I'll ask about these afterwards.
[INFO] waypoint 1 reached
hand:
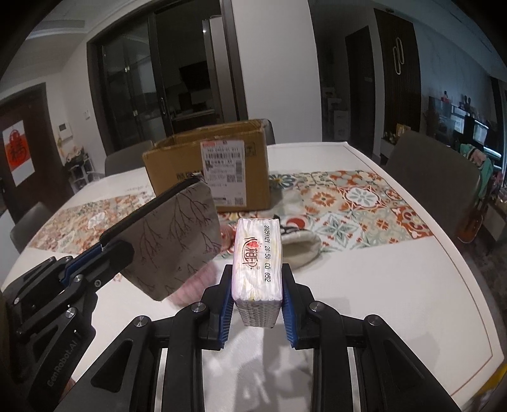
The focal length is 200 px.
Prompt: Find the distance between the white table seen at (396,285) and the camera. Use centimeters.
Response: 20.1

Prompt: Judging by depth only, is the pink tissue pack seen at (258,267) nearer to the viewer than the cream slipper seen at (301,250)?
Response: yep

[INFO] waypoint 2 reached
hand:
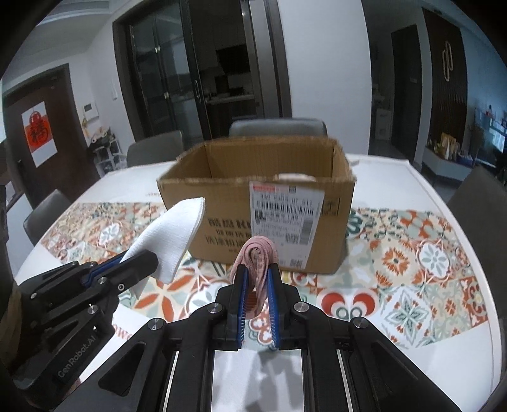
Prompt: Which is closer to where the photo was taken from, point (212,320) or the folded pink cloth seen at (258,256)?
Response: point (212,320)

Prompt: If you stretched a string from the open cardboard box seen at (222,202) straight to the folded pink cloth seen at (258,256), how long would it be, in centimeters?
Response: 10.9

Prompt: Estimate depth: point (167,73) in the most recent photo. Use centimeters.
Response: 125.6

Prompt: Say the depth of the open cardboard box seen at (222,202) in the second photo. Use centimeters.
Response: 21.4

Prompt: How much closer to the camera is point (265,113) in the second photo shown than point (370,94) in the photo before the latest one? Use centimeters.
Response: 62.6

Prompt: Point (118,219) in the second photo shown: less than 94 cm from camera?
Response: yep

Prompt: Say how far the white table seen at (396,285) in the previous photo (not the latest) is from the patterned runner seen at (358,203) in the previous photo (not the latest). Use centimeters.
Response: 20.2

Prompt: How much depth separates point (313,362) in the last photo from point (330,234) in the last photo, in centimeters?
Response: 16.1

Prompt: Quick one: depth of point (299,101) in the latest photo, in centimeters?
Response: 117.1

